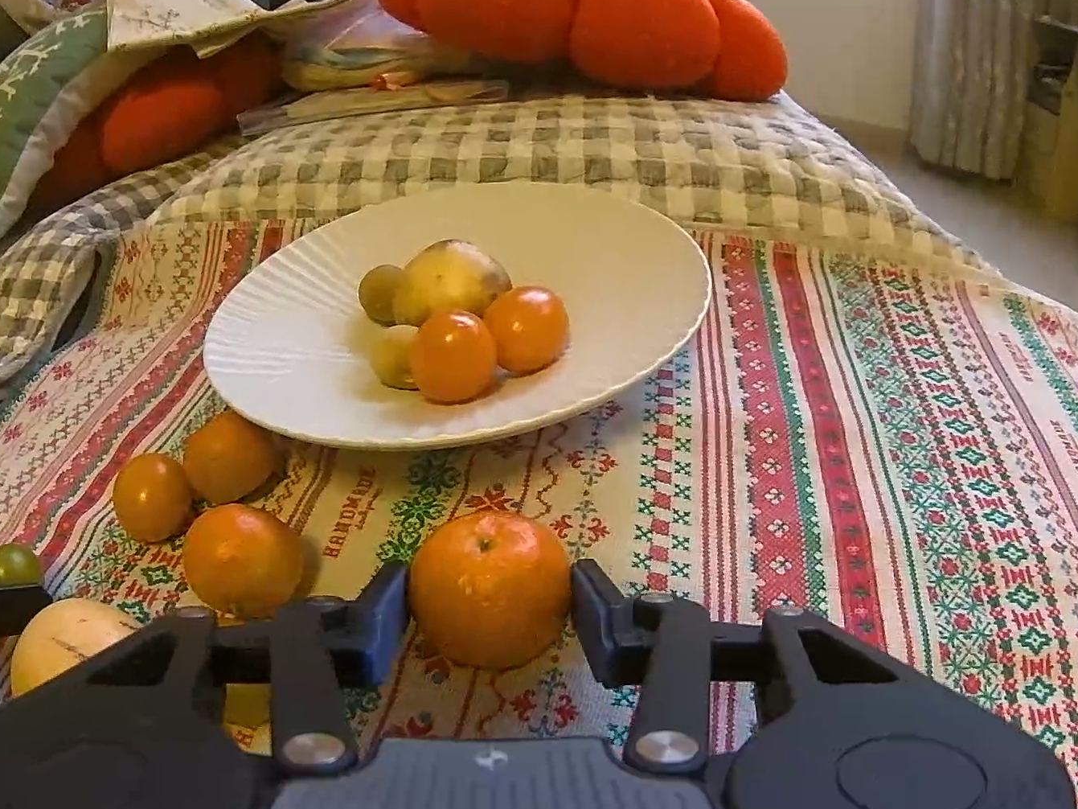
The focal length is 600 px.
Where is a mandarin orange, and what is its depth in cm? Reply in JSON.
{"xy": [489, 590], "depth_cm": 12.4}
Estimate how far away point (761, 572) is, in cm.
17.5
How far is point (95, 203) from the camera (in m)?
0.404
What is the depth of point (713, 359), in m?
0.251
